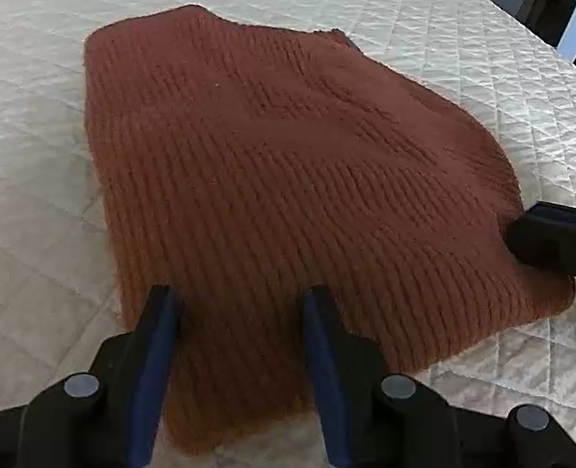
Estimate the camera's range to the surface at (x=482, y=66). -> 344 millimetres.
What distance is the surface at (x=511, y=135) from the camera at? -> 281 millimetres.
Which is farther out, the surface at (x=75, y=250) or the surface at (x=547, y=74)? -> The surface at (x=547, y=74).
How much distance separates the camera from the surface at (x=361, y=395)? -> 84 millimetres.
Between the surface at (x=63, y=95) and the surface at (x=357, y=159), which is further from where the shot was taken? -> The surface at (x=63, y=95).
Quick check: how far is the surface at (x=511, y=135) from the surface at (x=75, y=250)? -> 271 millimetres.
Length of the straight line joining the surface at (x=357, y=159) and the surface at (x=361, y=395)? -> 101 millimetres.
